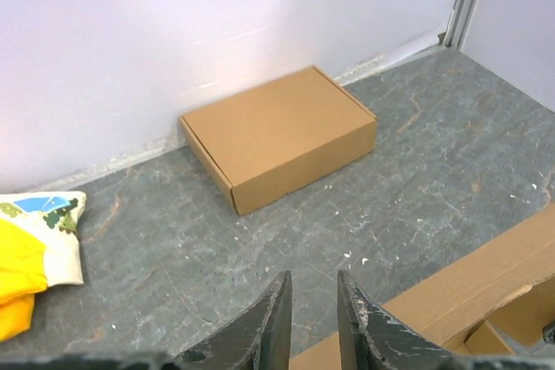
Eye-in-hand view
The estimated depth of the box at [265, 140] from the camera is 22 in.
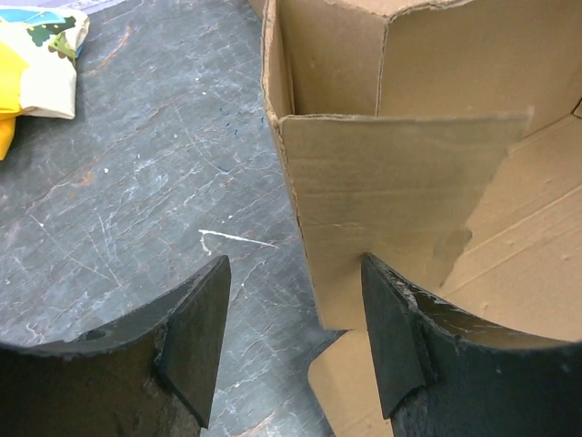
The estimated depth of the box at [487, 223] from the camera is 10 in.
